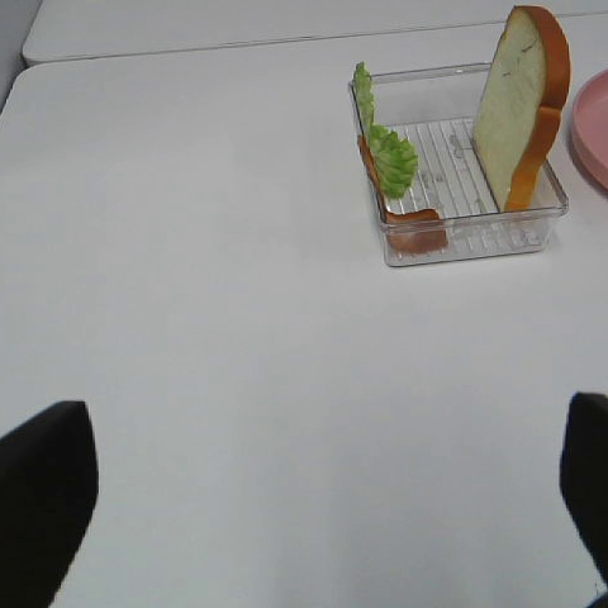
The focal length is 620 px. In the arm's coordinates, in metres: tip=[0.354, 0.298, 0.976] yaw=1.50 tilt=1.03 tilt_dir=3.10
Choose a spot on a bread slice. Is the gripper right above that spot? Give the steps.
Bread slice: at (530, 70)
Spot straight below the gripper: below the picture
Gap right in the picture ≈ 0.138 m
Gap up in the picture ≈ 0.331 m
Picture right, in the arm's axes = (cos(yaw), sin(yaw)) = (cos(1.50), sin(1.50)) = (0.071, 0.997)
Picture up, in the arm's axes = (-sin(yaw), cos(yaw)) = (-0.997, 0.071)
Move = gap right * picture right + gap up * picture up = 0.138 * (0.071, 0.997) + 0.331 * (-0.997, 0.071) = (-0.320, 0.161) m
Goal = tip + move = (0.354, 0.298) + (-0.320, 0.161) = (0.034, 0.459) m
Distance to move = sqrt((-0.320)^2 + 0.161^2) = 0.358 m
Lined up (within 0.02 m)? 0.358 >= 0.02, so no
